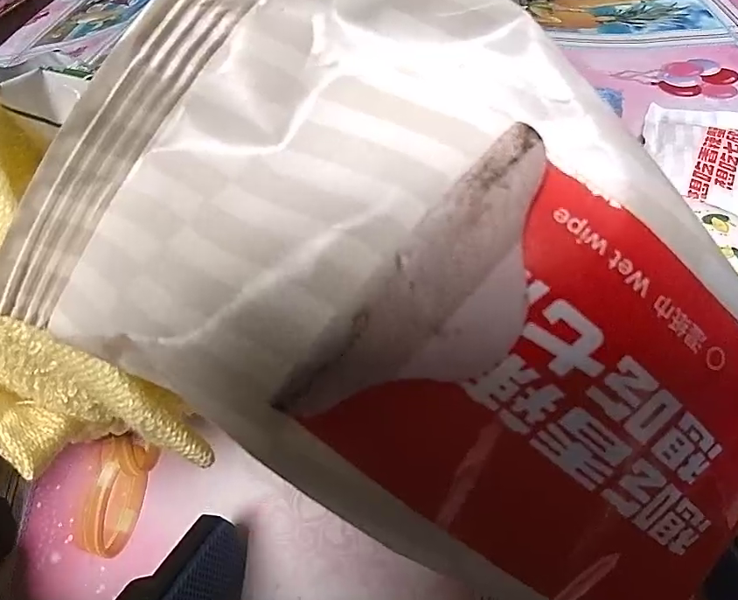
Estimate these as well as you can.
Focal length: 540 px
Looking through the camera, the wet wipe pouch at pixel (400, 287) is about 5.7 cm away.
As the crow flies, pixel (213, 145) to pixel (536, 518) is 6.0 cm.
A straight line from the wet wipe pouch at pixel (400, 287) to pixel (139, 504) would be 10.9 cm long.
